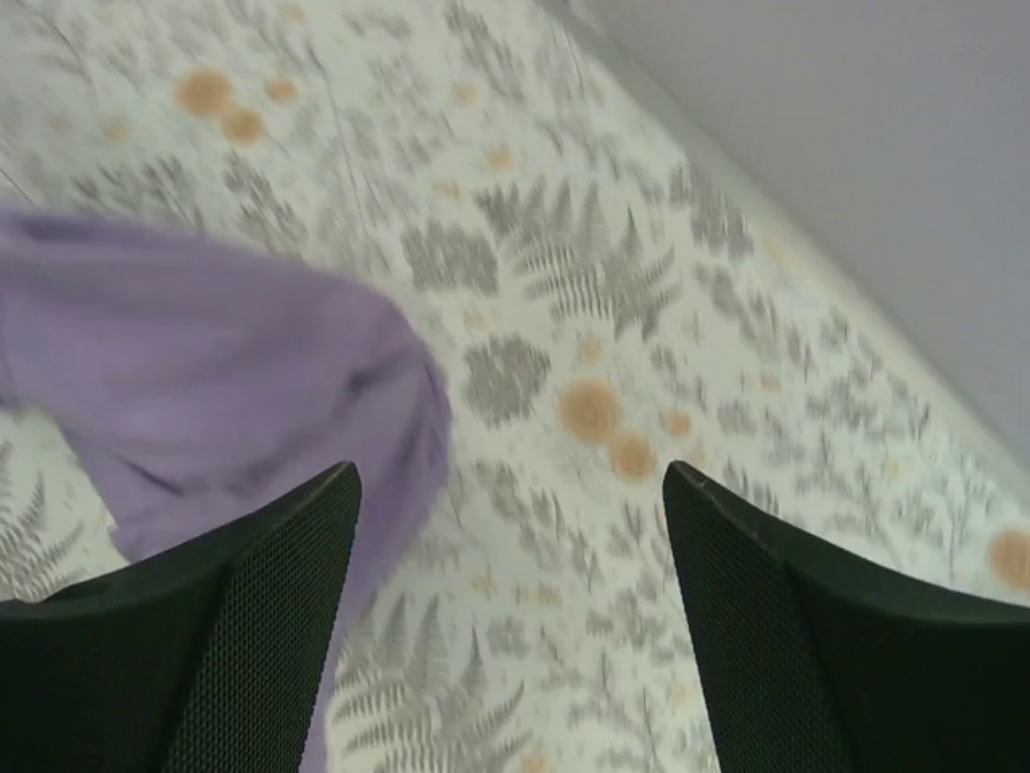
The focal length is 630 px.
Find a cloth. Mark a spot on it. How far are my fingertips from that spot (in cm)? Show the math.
Where the fingertips would meet: at (509, 475), depth ≈ 14.9 cm
Cloth: at (205, 371), depth ≈ 36.9 cm
Forward = object depth − fingertip depth = 36.9 − 14.9 = 22.0 cm
Right of the fingertips ≈ -18.1 cm
Down from the fingertips ≈ -3.2 cm
Distance = √(forward² + right² + down²) = √(22.0² + (-18.1)² + (-3.2)²) = 28.7 cm
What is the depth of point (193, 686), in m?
0.07
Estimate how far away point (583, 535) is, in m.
0.40
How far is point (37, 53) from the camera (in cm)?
45.3
